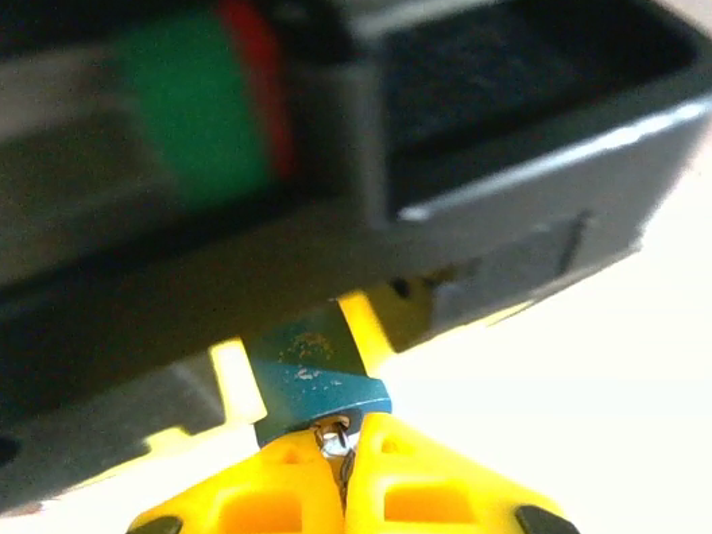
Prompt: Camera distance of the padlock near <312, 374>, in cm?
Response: Estimated at 9.2 cm.

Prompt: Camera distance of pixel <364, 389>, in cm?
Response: Estimated at 9.1 cm.

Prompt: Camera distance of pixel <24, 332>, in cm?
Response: Estimated at 3.3 cm.

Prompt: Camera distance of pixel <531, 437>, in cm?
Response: Estimated at 13.8 cm.

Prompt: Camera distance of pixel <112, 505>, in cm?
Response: Estimated at 18.5 cm.

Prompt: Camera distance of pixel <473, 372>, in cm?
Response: Estimated at 14.8 cm.

